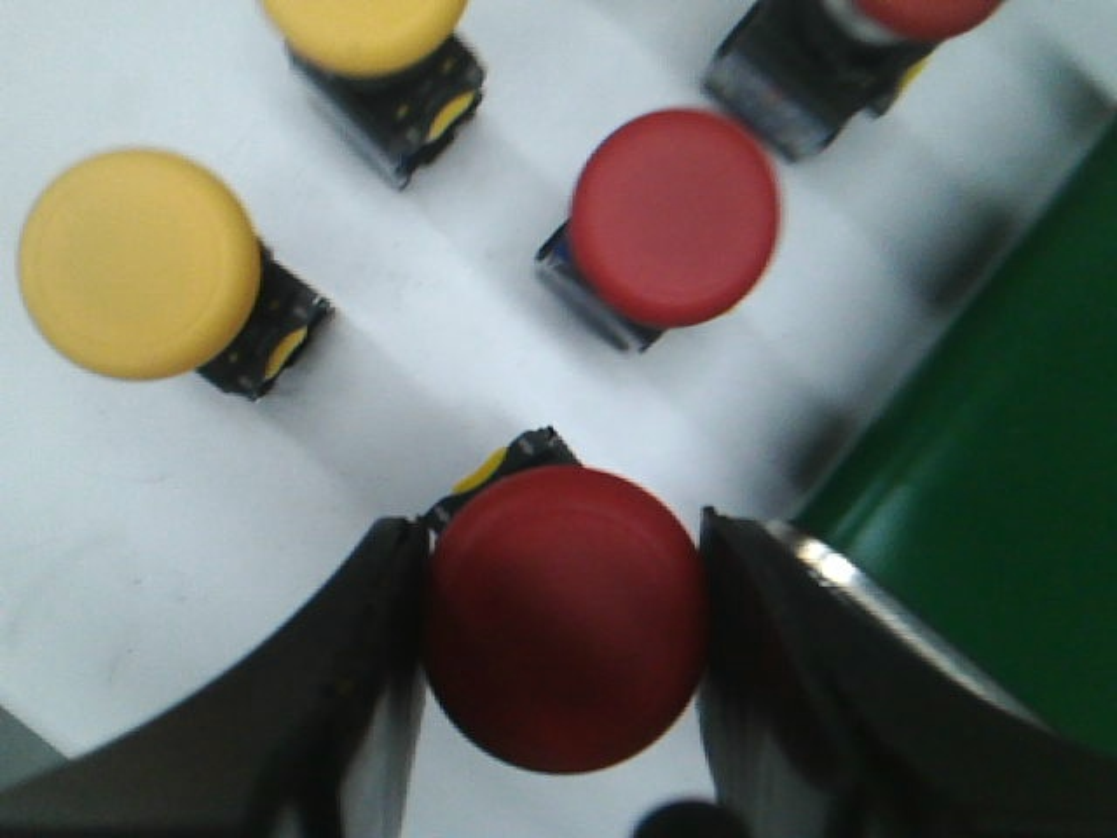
<question>Width across the red button seen at column 672, row 227, please. (in mm)</question>
<answer>39 millimeters</answer>
<question>Can you tell how far the yellow button seen at column 137, row 248 is from the camera in mm?</question>
<answer>143 millimeters</answer>
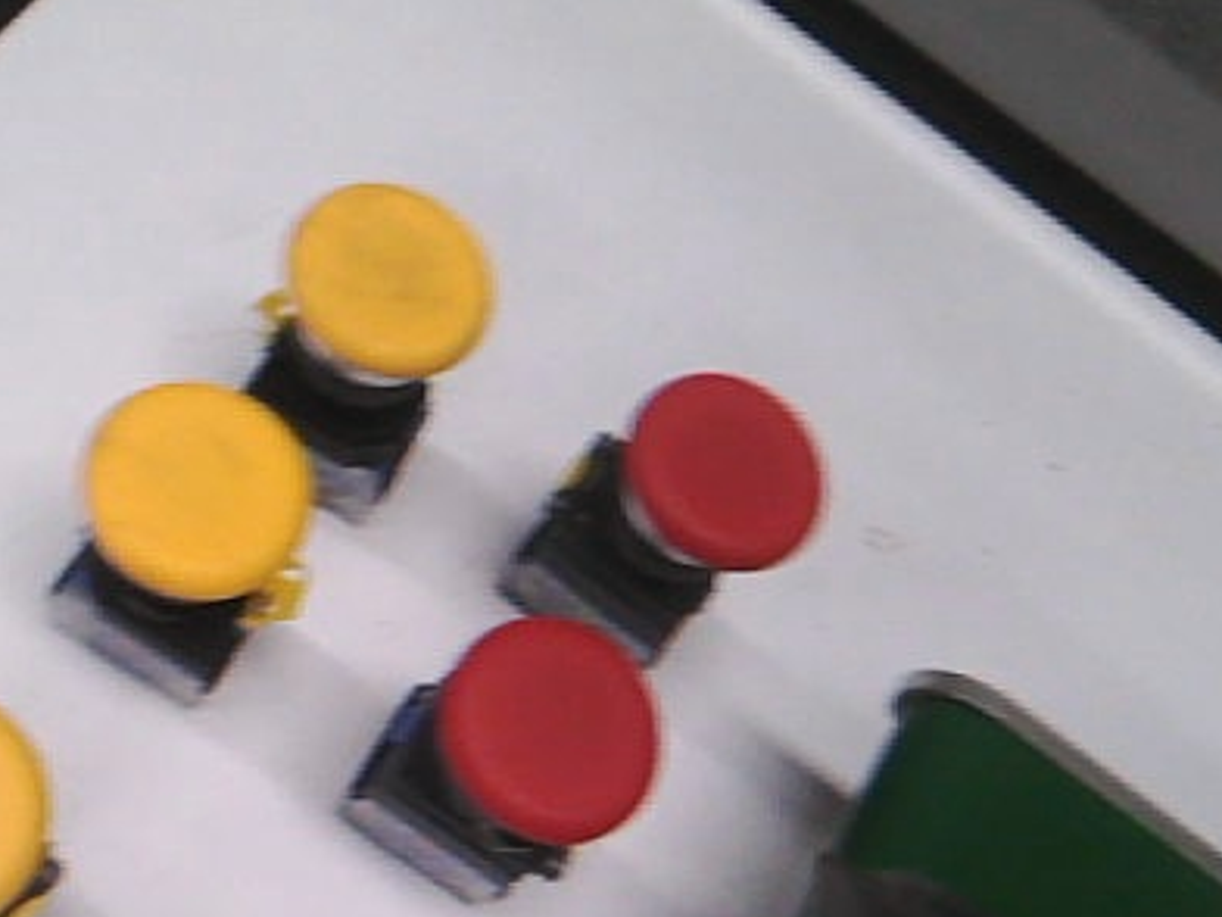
<question>Width across the yellow button seen at column 388, row 272, please. (in mm)</question>
<answer>37 millimeters</answer>
<question>Can you tell how far the yellow button seen at column 388, row 272 is from the camera in mm?</question>
<answer>270 millimeters</answer>
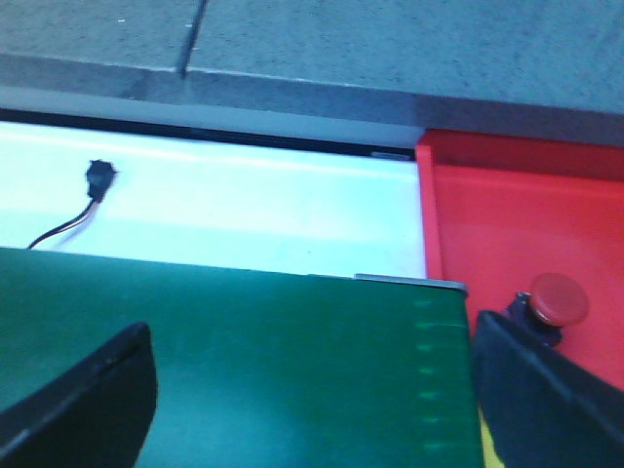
<question>Can you tell how far the small black connector seen at column 100, row 175 is from the camera in mm?</question>
<answer>442 millimeters</answer>
